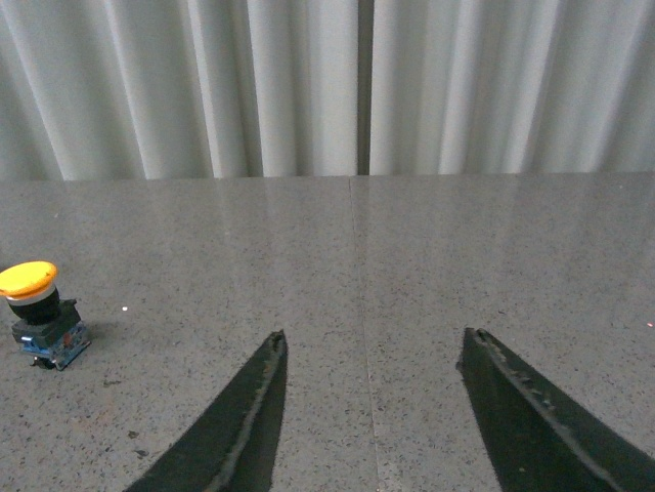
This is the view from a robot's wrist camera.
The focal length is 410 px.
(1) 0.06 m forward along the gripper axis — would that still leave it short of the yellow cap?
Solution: yes
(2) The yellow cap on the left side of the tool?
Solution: yes
